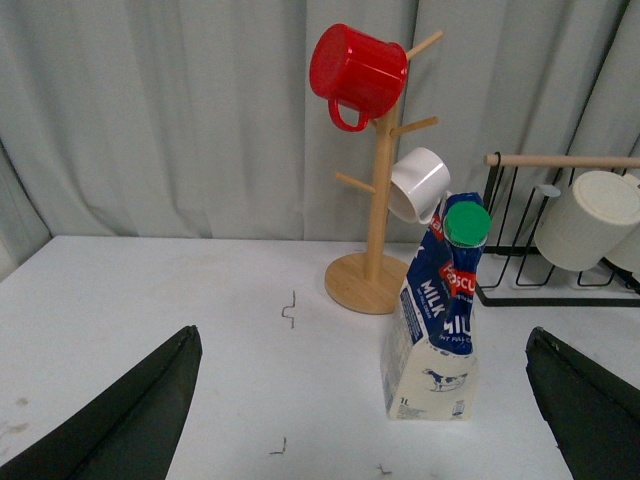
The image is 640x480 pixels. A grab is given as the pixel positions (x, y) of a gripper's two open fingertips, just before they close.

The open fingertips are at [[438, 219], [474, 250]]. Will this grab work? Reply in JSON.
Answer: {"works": false, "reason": "finger_hits_object"}

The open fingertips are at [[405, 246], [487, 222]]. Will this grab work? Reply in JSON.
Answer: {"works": true}

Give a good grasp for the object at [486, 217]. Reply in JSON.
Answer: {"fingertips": [[420, 208], [499, 266]]}

